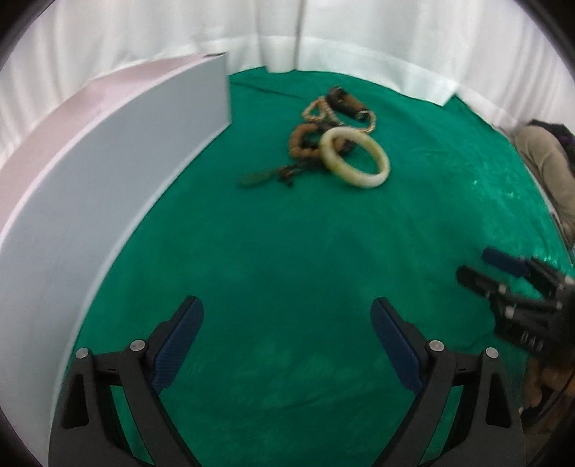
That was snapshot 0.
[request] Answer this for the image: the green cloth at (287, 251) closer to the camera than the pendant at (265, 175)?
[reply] yes
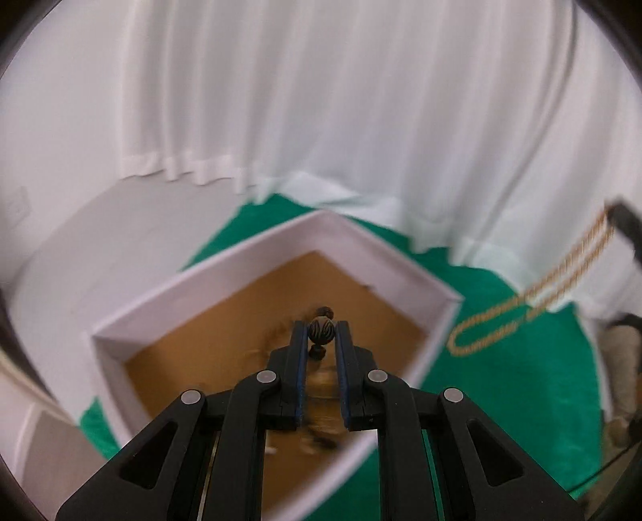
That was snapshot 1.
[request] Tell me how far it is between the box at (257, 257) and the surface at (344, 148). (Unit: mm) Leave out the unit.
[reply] 343
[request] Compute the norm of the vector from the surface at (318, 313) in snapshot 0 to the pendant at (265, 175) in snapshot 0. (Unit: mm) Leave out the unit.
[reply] 131
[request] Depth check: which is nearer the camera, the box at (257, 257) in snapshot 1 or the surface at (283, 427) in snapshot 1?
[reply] surface at (283, 427) in snapshot 1
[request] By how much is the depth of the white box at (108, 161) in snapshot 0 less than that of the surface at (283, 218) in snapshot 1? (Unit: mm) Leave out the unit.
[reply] 491
